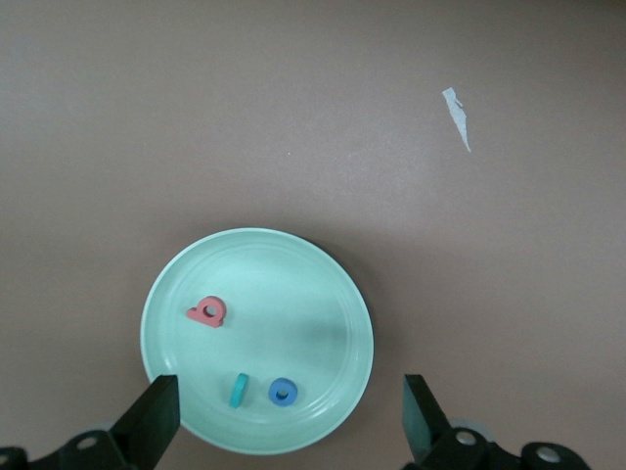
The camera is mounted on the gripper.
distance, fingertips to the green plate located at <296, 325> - 17cm
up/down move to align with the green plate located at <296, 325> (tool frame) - 3cm down
